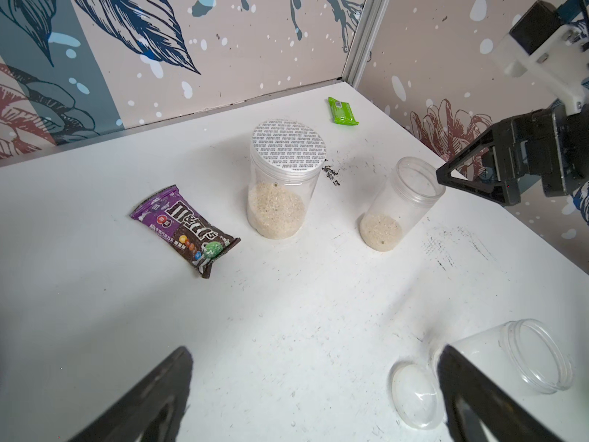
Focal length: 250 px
depth to pixel (501, 171) (cm)	19.4
pixel (171, 325) camera distance (cm)	26.6
range pixel (69, 64) to pixel (181, 315) (cm)	34.0
pixel (501, 171) to pixel (455, 84) dist (cm)	43.7
